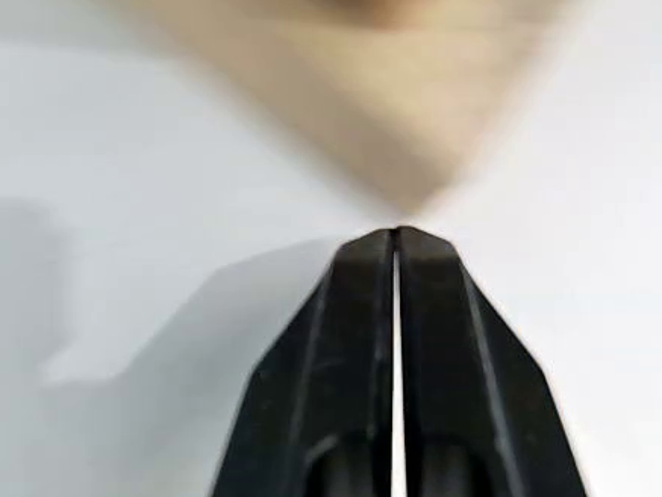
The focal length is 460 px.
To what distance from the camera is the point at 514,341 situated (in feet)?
0.21

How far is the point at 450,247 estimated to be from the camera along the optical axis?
0.08 meters

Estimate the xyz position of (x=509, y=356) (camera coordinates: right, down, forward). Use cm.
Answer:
(2.5, 1.5, 6.4)

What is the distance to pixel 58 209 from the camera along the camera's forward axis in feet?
0.33

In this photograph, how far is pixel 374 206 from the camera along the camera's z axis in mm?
118

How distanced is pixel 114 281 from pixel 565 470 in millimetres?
87

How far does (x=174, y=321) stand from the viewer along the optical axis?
0.10m

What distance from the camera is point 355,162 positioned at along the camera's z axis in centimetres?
11.3

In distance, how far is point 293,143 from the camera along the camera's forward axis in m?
0.12

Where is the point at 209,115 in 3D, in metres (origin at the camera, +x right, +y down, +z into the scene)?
(-0.029, -0.032, 0.113)

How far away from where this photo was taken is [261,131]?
0.381 ft

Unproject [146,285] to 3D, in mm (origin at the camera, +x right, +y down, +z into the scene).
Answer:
(-38, 7, 100)

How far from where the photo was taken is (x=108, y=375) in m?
0.09

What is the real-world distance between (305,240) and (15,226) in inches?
2.25
